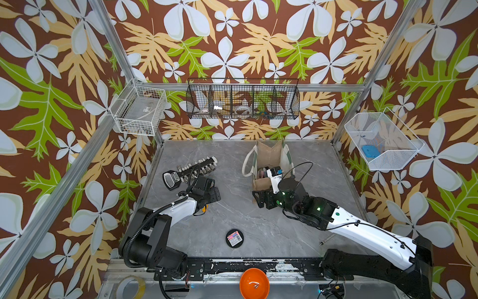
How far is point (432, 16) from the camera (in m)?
0.642
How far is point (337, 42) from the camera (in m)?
0.796
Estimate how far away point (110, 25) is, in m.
0.743
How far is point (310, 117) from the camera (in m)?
1.130
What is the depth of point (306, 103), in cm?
103.9
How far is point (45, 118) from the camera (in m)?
0.508
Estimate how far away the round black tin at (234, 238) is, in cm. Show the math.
Physical size ≈ 8.2 cm
Opposite edges: (225, 238), (243, 238)
Apparent size = 243 - 225 = 18 px
Focal length ≈ 180 px
Distance = focal length · physical size / apparent size = 180 · 8.2 / 18 = 82.0 cm
